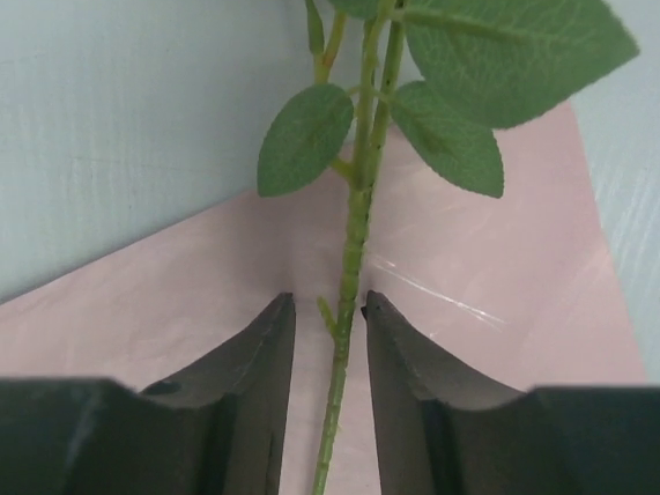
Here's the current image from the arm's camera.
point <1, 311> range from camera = 146 millimetres
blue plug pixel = no blue plug in view
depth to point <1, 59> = 124 millimetres
